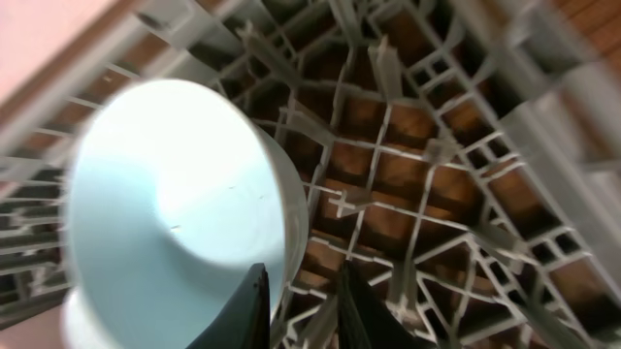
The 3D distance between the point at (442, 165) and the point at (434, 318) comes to 10.0cm.
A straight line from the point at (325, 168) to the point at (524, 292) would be 14.6cm long.
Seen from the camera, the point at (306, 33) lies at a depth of 24.7cm.
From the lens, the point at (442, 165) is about 21.4cm away.
